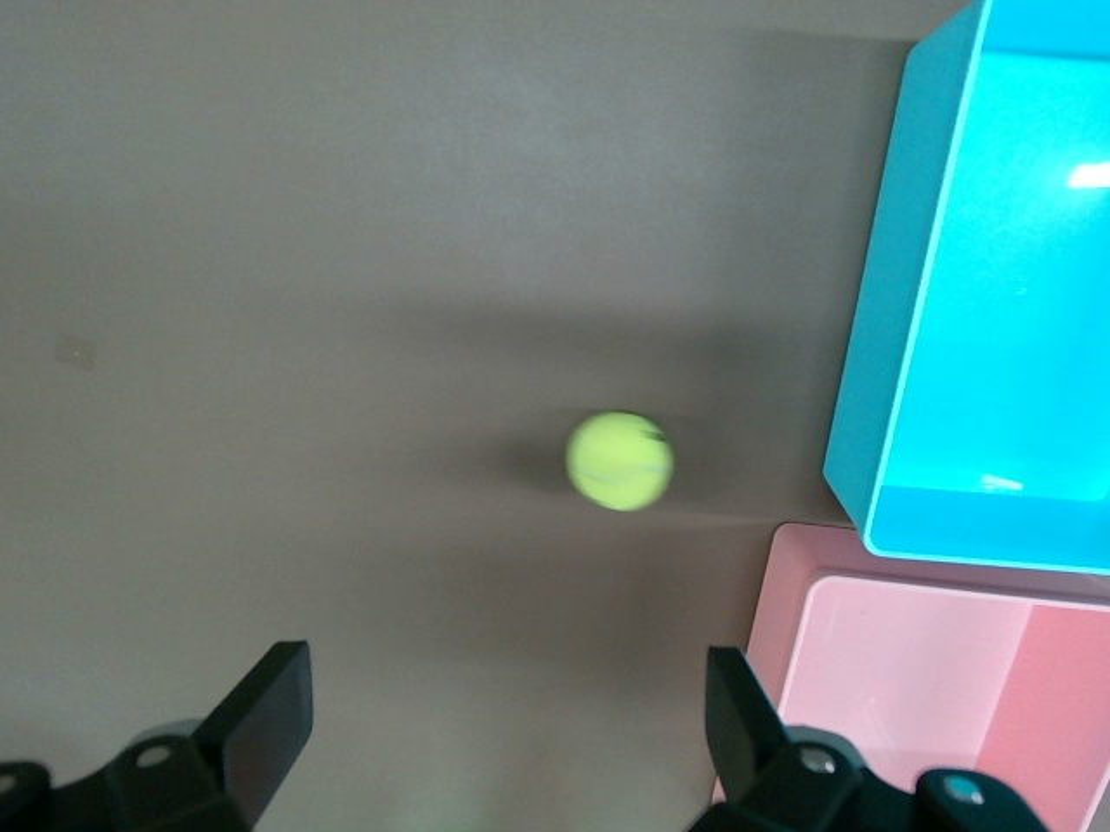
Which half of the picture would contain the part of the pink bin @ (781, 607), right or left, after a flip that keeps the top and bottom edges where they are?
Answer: left
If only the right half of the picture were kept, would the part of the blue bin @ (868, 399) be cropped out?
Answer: no
